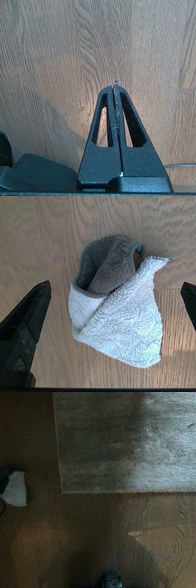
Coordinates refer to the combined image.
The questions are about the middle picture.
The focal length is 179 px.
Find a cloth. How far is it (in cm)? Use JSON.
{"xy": [118, 321], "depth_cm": 19.1}
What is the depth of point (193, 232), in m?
0.20
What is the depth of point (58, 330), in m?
0.26
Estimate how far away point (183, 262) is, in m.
0.21
